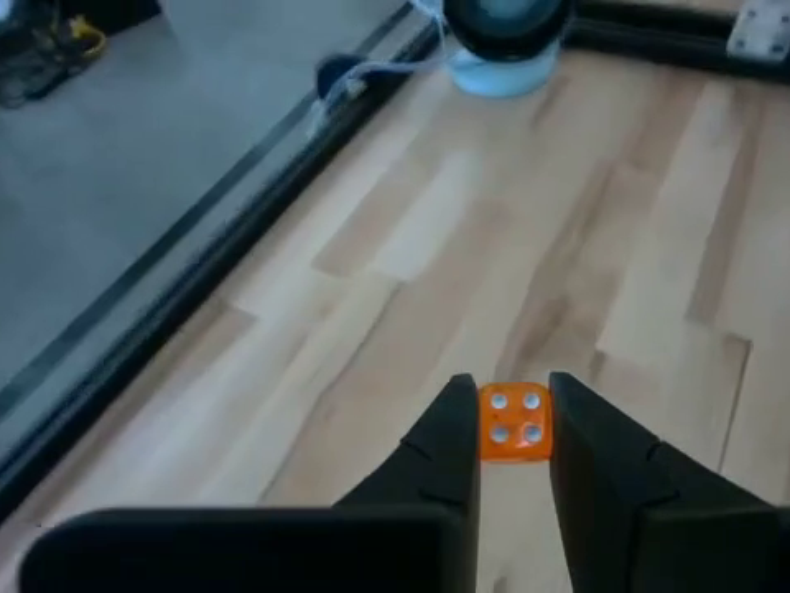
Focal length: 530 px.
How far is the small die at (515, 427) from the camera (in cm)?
9.5
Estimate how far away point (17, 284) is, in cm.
168.1
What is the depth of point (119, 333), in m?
0.36
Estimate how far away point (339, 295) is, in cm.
38.4
